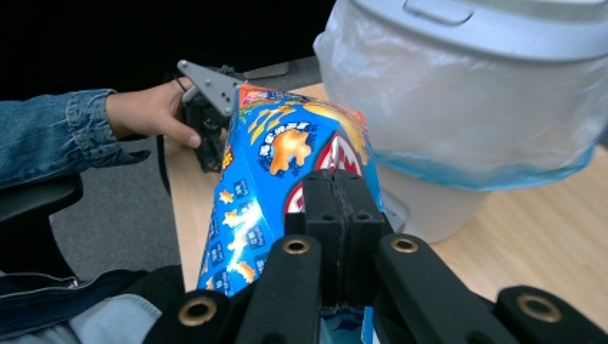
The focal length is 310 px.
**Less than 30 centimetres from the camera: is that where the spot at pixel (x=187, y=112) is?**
no

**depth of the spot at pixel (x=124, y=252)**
about 105.4 centimetres

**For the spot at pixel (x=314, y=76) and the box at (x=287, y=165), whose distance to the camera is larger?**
the spot at pixel (x=314, y=76)

